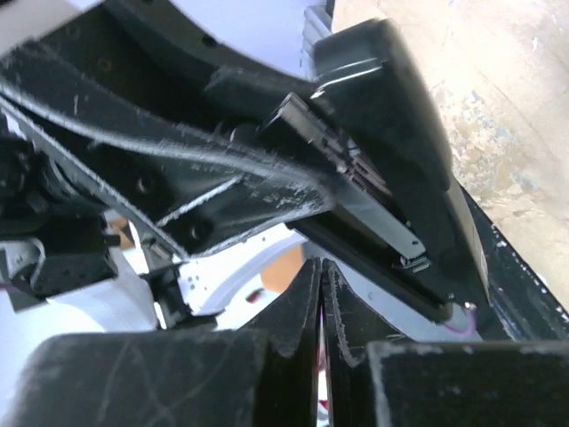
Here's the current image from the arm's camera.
the surface at (204, 82) depth from viewpoint ... 127 millimeters.
the surface at (58, 76) depth ... 119 millimeters.
depth at the surface at (501, 145) ... 304 millimeters.
farthest of the surface at (4, 377) and the surface at (403, 287) ... The surface at (4, 377).
the surface at (278, 205) distance to camera ... 138 millimeters.
the surface at (197, 270) depth estimate ... 467 millimeters.
Distance (the surface at (403, 287), the surface at (197, 270)) ... 329 millimeters.
